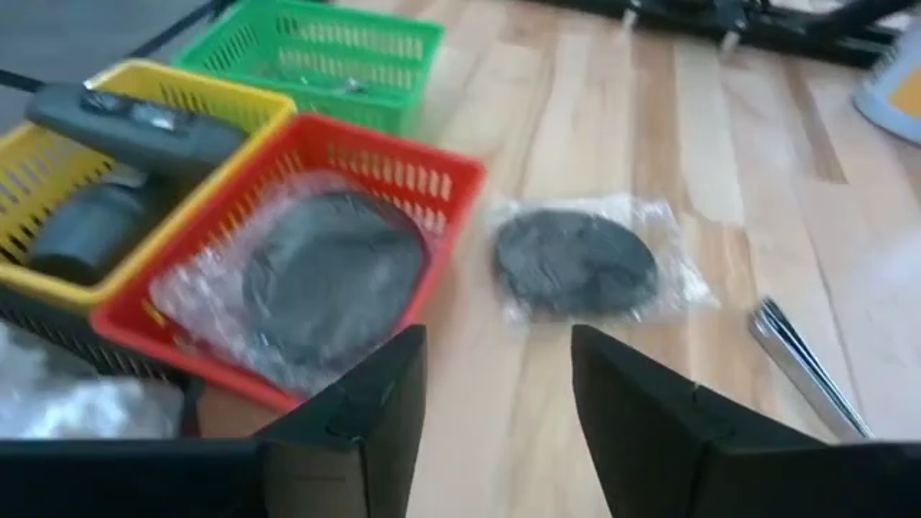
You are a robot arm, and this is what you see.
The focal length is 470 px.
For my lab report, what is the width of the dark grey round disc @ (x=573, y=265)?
Looks like 9.9 centimeters.
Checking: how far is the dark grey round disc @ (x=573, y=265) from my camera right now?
27.2 centimeters from the camera.
